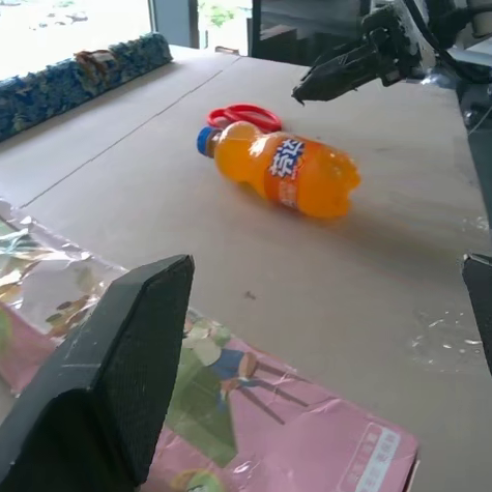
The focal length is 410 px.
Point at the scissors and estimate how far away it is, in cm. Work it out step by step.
Position in the image: (250, 113)
Edges: (210, 113), (280, 120)
Size in pixels = sqrt((280 - 210)^2 + (120 - 113)^2) = 70 px
Real size: about 8.5 cm
Distance from the camera = focal length * real size / size in pixels = 410 * 8.5 / 70 = 49.8 cm
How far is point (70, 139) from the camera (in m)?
0.435
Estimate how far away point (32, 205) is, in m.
0.333
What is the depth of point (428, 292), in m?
0.289
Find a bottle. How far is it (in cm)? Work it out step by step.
Position in the image: (302, 175)
Edges: (264, 197), (288, 134)
Size in pixels = sqrt((288 - 264)^2 + (197 - 134)^2) = 67 px
Real size: about 5.4 cm
Distance from the camera = focal length * real size / size in pixels = 410 * 5.4 / 67 = 33.0 cm
